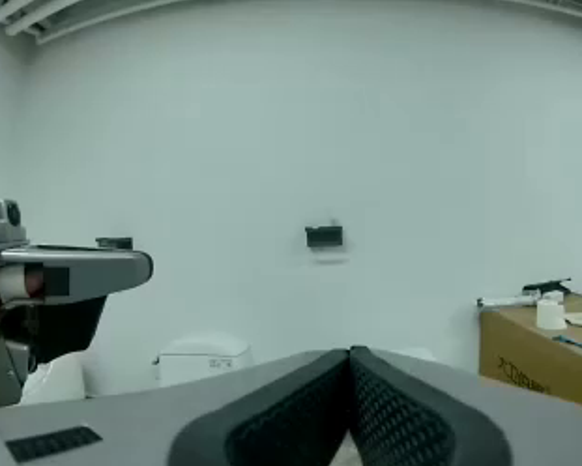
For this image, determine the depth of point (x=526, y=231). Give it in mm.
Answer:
1204
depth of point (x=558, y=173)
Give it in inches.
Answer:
45.6
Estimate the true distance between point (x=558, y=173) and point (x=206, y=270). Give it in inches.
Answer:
80.7
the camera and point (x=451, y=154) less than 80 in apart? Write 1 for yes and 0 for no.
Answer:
1
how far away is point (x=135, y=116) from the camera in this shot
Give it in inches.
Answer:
59.1
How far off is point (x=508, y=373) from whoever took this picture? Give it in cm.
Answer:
95.7
